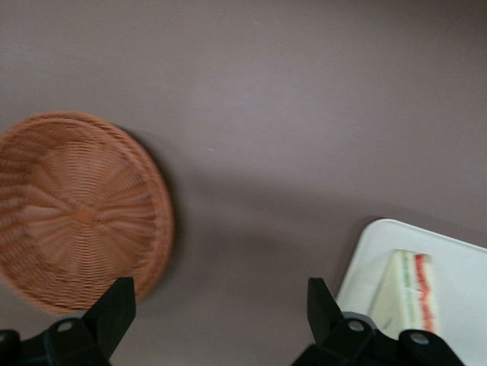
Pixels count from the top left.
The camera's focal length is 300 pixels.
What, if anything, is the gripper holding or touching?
Nothing.
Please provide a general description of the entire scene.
A round, reddish-brown woven basket rests on a plain greyish surface at the left, and it appears to be empty. At the lower right is a white tray bearing a pale, wedge-shaped item that resembles a sandwich with red and green layers. Two black gripper fingers are visible along the bottom edge of the image.
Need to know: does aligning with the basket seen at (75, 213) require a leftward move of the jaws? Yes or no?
Yes
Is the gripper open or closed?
Open.
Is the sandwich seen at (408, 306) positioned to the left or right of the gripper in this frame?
right
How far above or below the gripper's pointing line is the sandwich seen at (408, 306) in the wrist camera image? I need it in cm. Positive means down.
13.3
